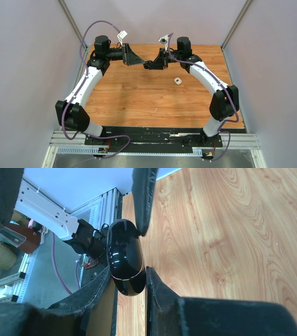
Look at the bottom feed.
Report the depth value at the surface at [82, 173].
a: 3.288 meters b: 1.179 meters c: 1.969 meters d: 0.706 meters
d
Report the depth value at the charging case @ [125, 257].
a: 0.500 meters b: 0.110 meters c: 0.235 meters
b
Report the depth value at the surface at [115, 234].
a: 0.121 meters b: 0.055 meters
a
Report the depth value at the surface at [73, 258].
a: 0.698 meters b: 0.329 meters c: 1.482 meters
a
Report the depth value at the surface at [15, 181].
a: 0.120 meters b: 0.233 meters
a
